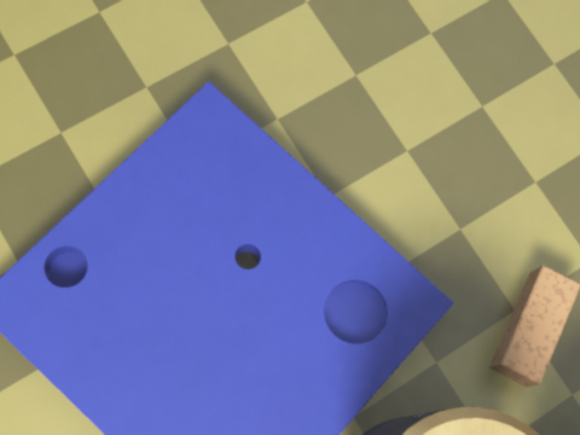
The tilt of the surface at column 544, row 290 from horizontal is 0°.
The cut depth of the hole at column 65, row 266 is 1.2 centimetres.
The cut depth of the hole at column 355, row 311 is 0.6 centimetres.
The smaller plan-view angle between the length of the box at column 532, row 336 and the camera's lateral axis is 63°.
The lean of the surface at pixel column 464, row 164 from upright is 90°.
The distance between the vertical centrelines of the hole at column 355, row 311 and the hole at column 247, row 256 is 5.6 centimetres.
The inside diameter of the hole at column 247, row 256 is 1.2 centimetres.
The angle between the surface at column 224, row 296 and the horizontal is 0°.
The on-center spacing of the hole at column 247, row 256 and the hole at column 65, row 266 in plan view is 8.3 centimetres.
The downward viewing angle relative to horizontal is 75°.
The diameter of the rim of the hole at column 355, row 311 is 3.0 centimetres.
